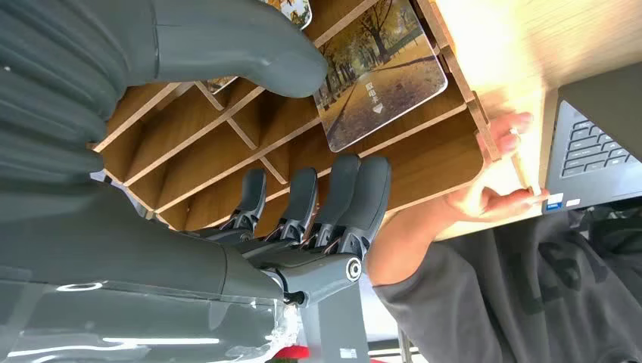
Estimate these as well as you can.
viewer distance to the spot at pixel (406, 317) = 19.7 inches
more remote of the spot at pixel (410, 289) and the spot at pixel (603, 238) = the spot at pixel (603, 238)
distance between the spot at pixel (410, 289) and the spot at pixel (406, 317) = 1.7 inches
